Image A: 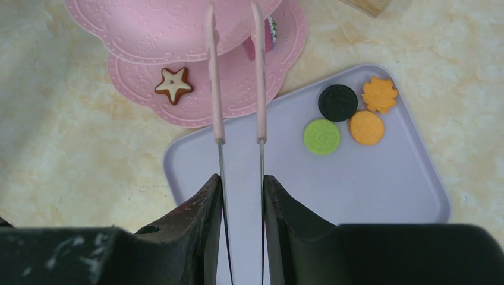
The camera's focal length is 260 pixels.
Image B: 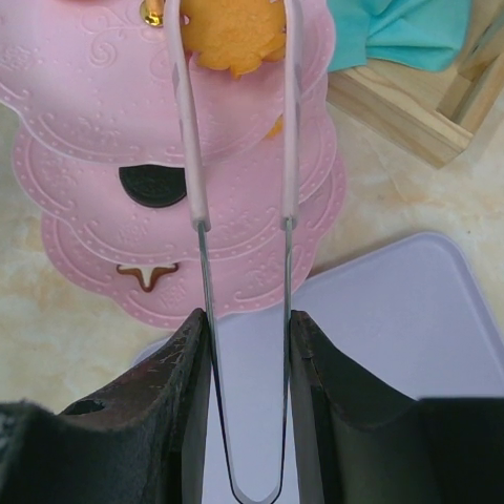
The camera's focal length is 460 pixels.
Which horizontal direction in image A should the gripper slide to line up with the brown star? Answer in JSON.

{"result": "left"}

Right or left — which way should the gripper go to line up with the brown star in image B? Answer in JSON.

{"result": "left"}

